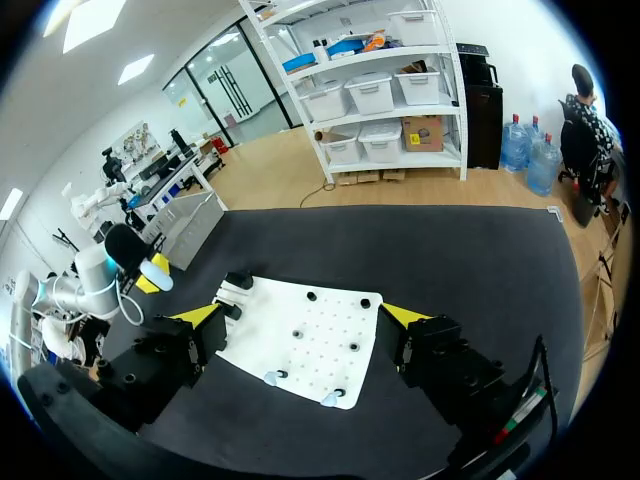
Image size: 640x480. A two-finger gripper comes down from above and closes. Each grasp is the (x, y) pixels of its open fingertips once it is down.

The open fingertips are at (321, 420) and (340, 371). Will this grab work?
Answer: Yes

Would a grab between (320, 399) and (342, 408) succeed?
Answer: Yes

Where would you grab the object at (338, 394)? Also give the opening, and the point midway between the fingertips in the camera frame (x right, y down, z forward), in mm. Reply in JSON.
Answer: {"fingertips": [[323, 390], [349, 403]], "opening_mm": 36, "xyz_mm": [32, 187, 187]}

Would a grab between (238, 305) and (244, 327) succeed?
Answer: Yes

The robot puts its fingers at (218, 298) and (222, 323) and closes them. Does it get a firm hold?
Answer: No

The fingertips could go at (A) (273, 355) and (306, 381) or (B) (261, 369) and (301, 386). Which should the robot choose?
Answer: B

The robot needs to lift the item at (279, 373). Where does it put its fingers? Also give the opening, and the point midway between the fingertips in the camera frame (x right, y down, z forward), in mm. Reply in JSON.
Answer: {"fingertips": [[259, 378], [300, 380]], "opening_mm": 59, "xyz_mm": [-37, 187, 223]}

